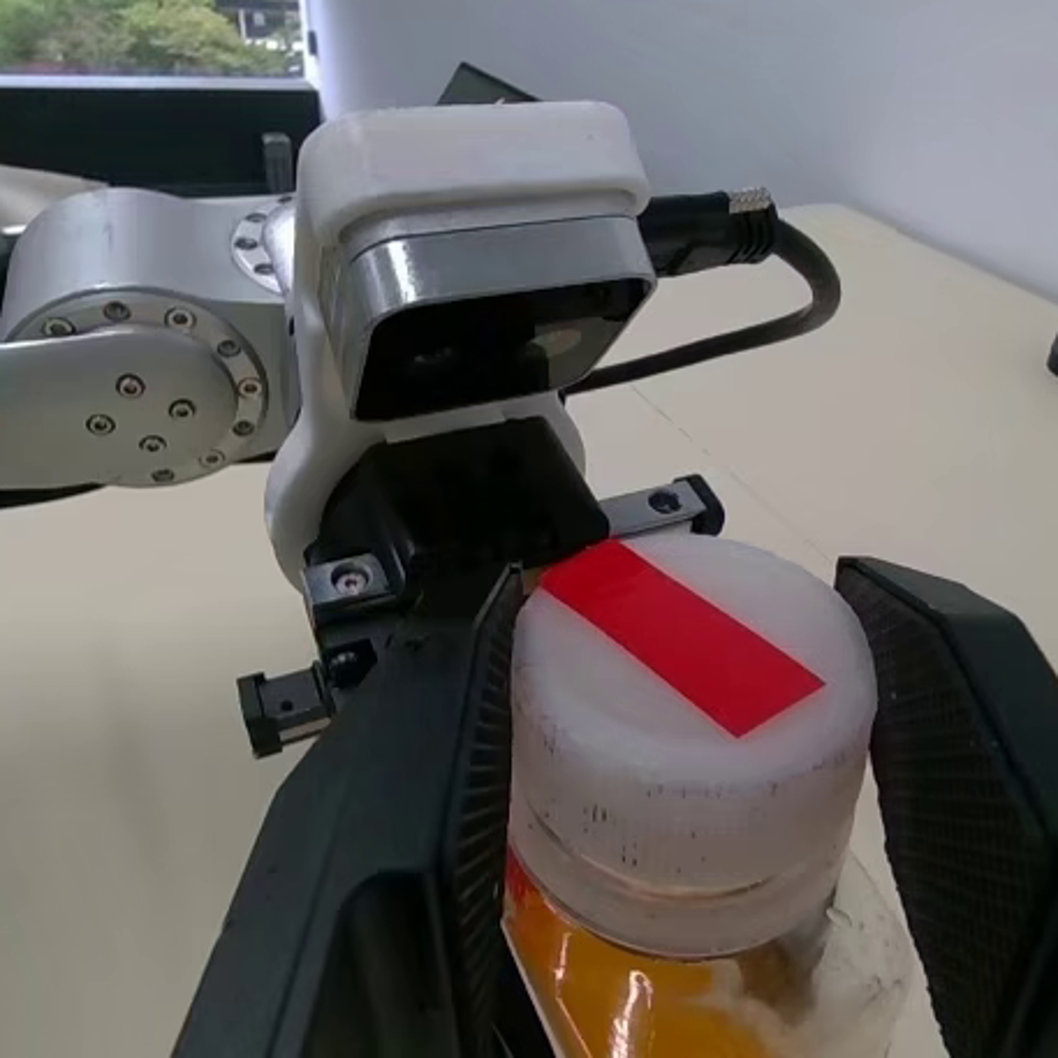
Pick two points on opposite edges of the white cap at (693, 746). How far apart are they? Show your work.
Real size ≈ 4.5 cm
Edges: (693, 535), (693, 954)
Size in the image = 954 - 535 = 419 px
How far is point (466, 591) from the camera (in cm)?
8.4
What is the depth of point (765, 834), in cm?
8.4
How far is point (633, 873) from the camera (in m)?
0.088
